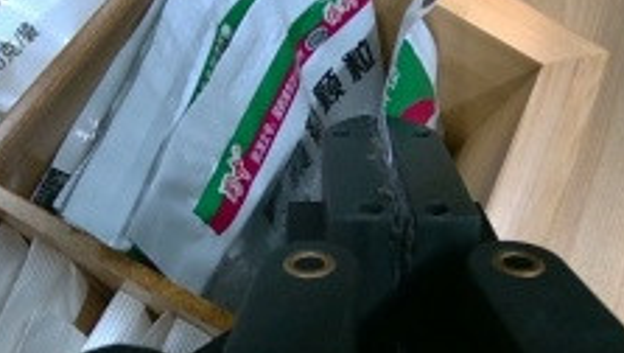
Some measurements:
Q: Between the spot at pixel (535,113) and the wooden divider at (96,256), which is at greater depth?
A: the spot at pixel (535,113)
